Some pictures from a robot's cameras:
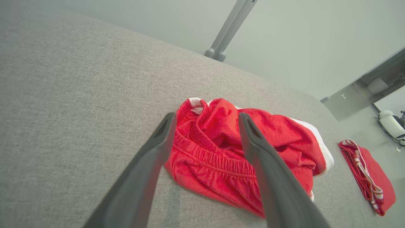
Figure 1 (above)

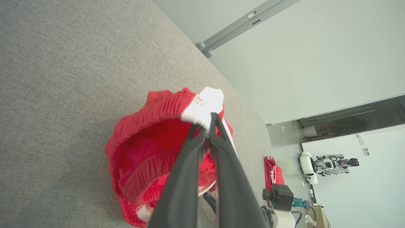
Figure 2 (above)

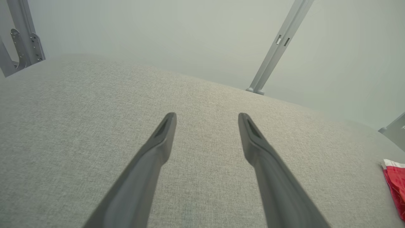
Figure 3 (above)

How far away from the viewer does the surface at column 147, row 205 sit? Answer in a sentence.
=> The surface at column 147, row 205 sits about 6.3 centimeters away.
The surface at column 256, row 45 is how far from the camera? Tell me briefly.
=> Roughly 64.7 centimeters.
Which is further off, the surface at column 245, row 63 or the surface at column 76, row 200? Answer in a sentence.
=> It would be the surface at column 245, row 63.
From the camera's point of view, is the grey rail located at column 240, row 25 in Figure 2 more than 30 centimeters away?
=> Yes
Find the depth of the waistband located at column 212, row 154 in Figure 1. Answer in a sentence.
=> It's about 17.4 centimeters away.
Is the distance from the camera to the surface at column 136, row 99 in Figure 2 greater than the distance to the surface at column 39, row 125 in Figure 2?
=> Yes
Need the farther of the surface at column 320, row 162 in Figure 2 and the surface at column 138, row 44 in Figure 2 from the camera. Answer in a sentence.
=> I think the surface at column 320, row 162 in Figure 2.
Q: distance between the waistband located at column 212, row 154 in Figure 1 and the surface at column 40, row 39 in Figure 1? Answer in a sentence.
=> I'd say 27.1 centimeters.
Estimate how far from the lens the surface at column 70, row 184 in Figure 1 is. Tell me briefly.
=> 12.7 centimeters, roughly.
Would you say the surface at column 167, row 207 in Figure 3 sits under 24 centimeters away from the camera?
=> Yes
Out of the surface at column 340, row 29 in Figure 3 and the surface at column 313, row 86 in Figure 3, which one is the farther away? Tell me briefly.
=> Probably the surface at column 313, row 86 in Figure 3.
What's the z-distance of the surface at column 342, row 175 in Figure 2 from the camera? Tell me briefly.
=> 300.3 centimeters.
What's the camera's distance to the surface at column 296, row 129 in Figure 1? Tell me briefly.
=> Looks like 19.2 centimeters.
